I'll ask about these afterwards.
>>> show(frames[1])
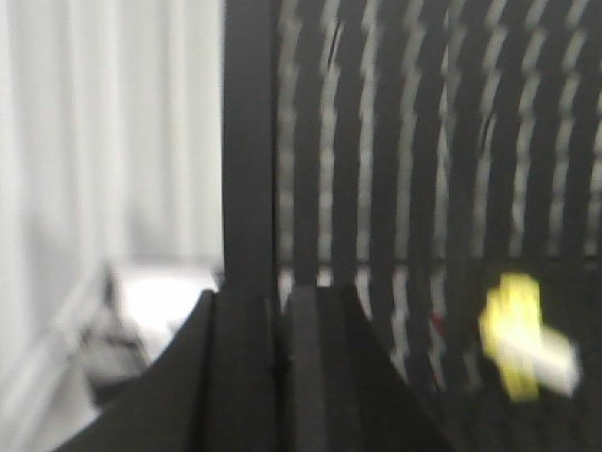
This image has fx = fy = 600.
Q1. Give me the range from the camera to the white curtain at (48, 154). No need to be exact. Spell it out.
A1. nine hundred seventeen millimetres

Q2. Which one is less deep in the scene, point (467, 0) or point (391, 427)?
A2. point (391, 427)

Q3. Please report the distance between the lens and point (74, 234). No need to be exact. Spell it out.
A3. nine hundred fifty-four millimetres

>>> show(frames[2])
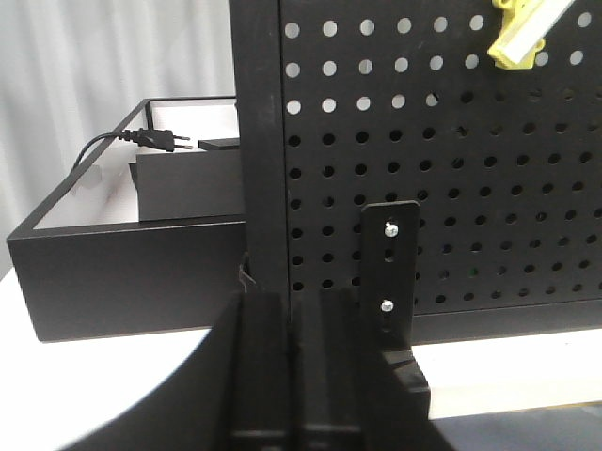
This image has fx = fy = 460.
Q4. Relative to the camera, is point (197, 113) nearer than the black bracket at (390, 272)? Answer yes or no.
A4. no

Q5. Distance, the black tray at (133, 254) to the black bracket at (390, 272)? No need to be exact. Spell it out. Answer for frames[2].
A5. one hundred forty-two millimetres

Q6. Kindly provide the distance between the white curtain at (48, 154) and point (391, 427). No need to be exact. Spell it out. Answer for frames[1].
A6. nine hundred forty millimetres

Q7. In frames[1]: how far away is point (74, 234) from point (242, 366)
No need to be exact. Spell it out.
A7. nine hundred thirty-one millimetres

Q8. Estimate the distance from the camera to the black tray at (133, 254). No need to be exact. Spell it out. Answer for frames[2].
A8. two hundred sixty-three millimetres

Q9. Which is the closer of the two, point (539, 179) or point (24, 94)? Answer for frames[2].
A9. point (539, 179)

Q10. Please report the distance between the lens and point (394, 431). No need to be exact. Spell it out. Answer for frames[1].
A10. seventy-seven millimetres

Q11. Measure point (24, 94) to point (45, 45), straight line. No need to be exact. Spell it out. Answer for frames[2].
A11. one hundred three millimetres

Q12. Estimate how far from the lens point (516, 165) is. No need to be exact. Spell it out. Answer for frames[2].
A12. two hundred twenty-seven millimetres

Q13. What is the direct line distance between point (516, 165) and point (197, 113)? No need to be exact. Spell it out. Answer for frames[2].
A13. four hundred sixty-nine millimetres

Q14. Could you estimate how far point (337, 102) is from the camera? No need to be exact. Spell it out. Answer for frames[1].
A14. two hundred thirty-two millimetres

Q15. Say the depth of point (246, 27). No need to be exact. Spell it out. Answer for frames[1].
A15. two hundred twenty-three millimetres

